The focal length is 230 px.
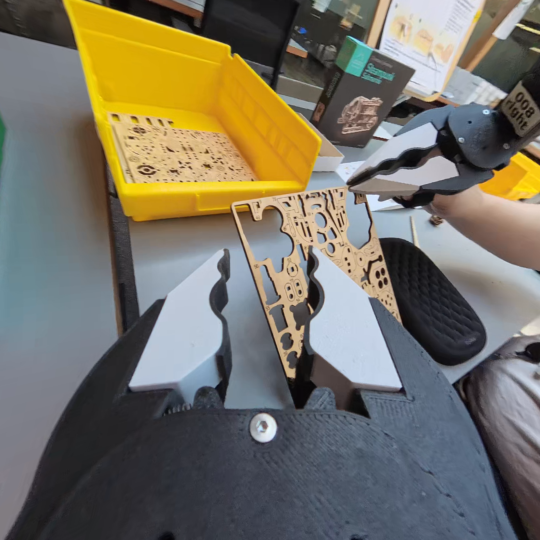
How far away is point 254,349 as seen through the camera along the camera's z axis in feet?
0.652

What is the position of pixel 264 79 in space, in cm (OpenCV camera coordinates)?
(-3.1, -112.1, 133.5)

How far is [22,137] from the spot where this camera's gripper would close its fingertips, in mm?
341

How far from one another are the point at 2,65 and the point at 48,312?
16.97 inches

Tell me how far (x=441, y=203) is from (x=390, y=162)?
104mm

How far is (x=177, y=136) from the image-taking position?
0.338 metres

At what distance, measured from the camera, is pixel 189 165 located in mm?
307

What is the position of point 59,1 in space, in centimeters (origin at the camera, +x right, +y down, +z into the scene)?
(-238.9, -304.3, 257.1)

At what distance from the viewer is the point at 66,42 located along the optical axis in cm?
205.5

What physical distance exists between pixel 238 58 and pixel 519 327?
0.602 meters

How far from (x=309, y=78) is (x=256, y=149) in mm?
5167

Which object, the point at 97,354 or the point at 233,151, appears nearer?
the point at 97,354

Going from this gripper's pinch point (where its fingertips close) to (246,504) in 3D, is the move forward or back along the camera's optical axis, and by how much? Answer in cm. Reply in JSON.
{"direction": "back", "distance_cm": 11.3}

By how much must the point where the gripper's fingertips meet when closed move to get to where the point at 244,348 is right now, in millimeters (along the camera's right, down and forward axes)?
(-21, 83, 43)

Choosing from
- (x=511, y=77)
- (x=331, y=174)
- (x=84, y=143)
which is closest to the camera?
(x=84, y=143)

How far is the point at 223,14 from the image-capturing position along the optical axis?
103.0 centimetres

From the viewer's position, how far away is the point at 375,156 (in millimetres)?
226

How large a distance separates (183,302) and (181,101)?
441mm

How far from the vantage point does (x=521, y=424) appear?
0.318 metres

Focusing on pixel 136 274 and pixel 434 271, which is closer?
pixel 136 274

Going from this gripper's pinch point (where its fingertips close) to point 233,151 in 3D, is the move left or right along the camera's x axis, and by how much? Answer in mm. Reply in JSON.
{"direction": "left", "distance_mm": 58}

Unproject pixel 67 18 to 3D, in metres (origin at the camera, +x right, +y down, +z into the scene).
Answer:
(-2.124, -2.637, 2.375)

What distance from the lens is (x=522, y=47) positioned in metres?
4.484

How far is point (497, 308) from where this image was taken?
1.191 ft

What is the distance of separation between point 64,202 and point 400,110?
11.429ft

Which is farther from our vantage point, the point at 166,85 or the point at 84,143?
the point at 166,85

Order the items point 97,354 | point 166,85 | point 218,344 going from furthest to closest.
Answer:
point 166,85 → point 97,354 → point 218,344
